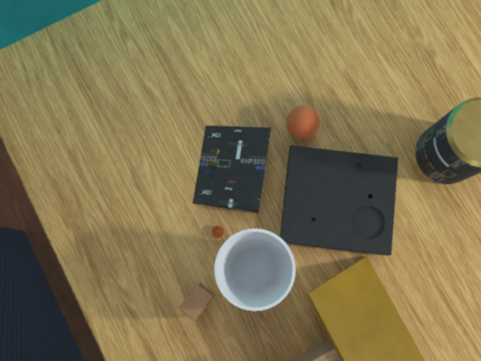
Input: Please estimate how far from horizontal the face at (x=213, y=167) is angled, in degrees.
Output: 23
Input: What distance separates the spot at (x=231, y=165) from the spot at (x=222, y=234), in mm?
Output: 82
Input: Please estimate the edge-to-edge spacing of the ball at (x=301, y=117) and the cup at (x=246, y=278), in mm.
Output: 129
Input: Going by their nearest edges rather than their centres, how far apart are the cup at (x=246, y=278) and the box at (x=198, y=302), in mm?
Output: 16
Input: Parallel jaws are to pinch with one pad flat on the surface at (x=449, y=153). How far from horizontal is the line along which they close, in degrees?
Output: 1
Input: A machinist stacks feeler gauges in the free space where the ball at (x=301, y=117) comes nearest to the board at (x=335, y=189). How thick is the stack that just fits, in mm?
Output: 9
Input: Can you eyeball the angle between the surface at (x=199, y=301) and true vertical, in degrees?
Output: 90
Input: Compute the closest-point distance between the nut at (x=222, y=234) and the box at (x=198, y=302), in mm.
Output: 55
